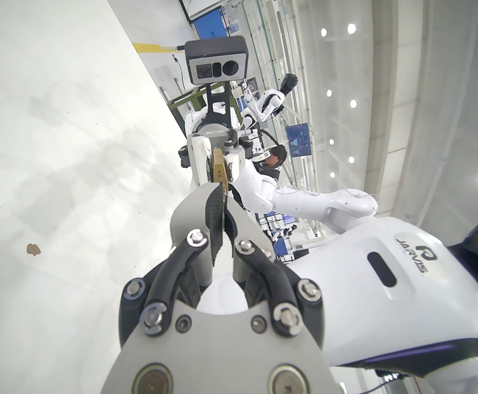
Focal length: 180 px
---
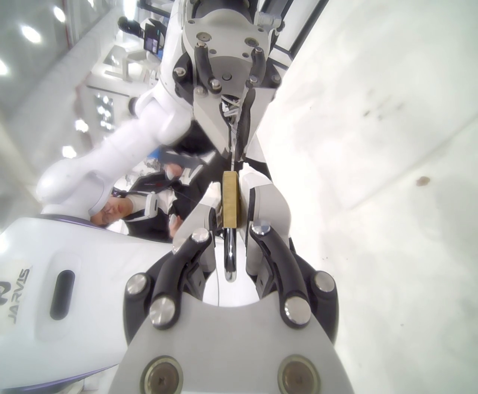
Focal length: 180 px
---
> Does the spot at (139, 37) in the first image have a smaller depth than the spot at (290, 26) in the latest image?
No.
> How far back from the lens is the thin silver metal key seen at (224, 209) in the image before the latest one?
0.4 feet.
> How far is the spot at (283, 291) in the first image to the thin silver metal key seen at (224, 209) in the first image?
0.2 feet.
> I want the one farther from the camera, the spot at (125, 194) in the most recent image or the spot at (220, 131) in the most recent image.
The spot at (125, 194) in the most recent image.
